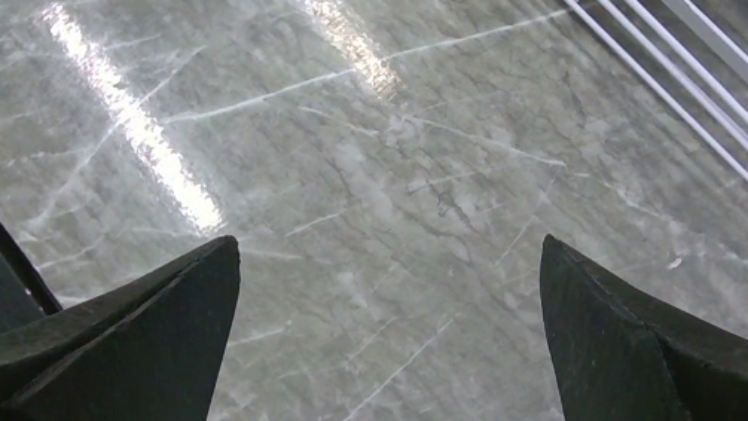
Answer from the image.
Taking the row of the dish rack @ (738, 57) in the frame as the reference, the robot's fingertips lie below it.
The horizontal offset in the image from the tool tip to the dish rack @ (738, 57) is 19.4 cm right.
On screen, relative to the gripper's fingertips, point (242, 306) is lower.
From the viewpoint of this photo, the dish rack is 33.3 cm away.
